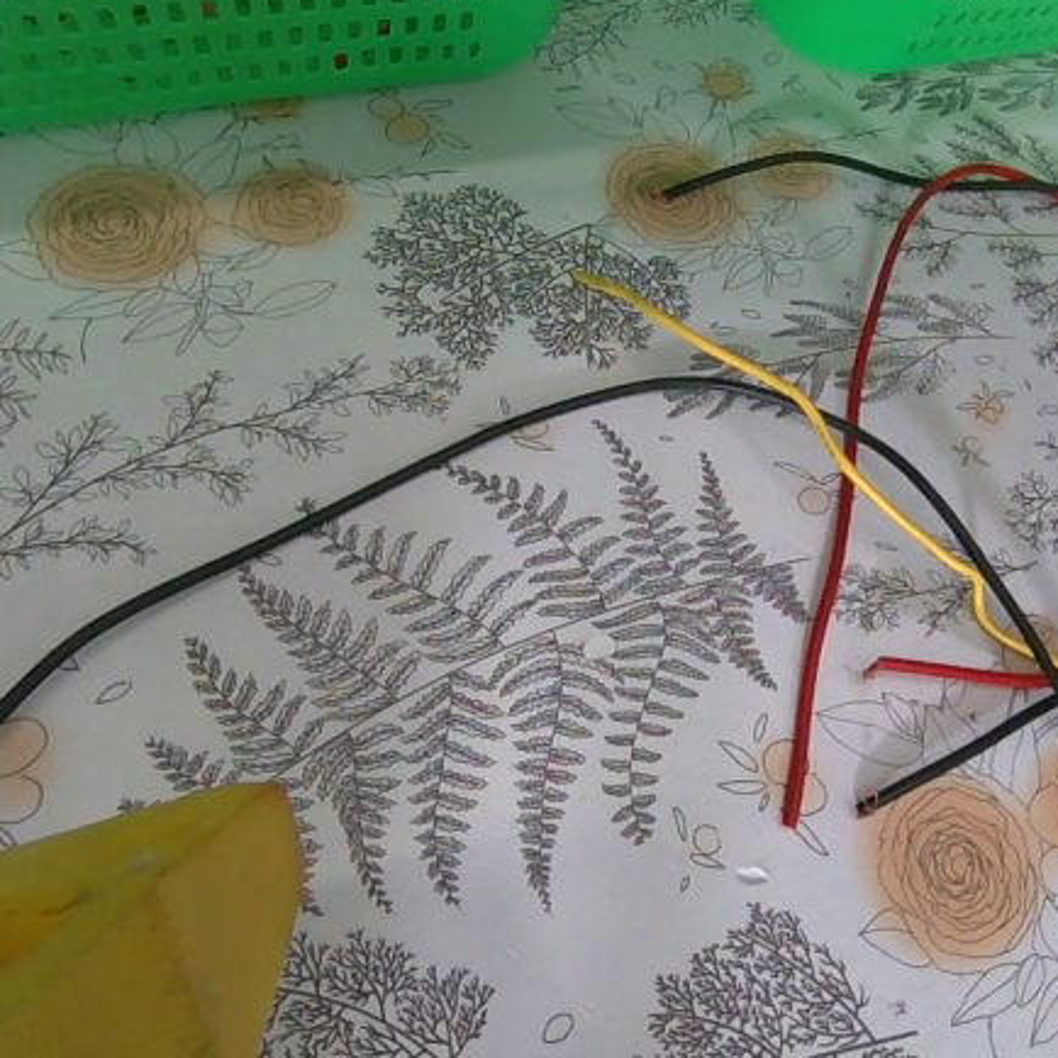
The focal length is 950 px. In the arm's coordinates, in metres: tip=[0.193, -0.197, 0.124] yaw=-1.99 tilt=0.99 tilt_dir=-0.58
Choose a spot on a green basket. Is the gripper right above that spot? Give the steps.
Green basket: at (37, 3)
Spot straight below the gripper: (556, 917)
Error right in the picture ≈ -0.125 m
Error up in the picture ≈ 0.169 m
Picture right, in the arm's axes = (cos(yaw), sin(yaw)) = (cos(-1.99), sin(-1.99)) = (-0.407, -0.913)
Picture up, in the arm's axes = (-sin(yaw), cos(yaw)) = (0.913, -0.407)
Move = error right × picture right + error up × picture up = -0.125 × (-0.407, -0.913) + 0.169 × (0.913, -0.407) = (0.205, 0.045) m
Goal = tip + move = (0.193, -0.197) + (0.205, 0.045) = (0.398, -0.152) m
Length of the move = √(0.205² + 0.045²) = 0.210 m
Lined up (within 0.02 m)? 0.210 ≥ 0.02, so no
